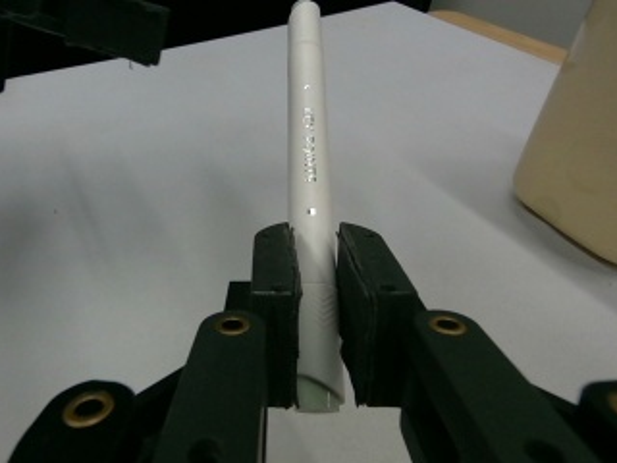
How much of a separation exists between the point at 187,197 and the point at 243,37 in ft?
0.898

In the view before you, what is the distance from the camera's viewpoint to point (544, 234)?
23.2 cm

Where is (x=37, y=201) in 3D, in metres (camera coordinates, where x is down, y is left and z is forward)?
(-0.018, 0.164, 0.240)

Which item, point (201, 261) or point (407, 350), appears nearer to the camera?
point (407, 350)

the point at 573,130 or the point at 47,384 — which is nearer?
the point at 47,384

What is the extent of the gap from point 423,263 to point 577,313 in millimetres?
69

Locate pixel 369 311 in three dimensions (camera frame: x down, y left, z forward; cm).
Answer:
(1.4, -1.0, 7.3)

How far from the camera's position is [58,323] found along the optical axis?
0.590 feet

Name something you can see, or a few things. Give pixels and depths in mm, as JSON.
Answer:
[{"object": "white pen", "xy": [307, 145], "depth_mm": 106}]

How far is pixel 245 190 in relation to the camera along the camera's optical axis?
0.831ft

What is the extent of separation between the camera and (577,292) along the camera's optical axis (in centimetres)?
20.4

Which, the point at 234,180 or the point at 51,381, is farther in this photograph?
the point at 234,180

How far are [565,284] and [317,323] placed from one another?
0.172 m

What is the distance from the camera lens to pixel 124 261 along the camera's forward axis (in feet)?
0.684

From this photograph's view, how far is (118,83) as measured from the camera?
1.173 ft

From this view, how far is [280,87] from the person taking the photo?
356mm

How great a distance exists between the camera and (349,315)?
8.2 centimetres

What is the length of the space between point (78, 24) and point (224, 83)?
0.207 meters
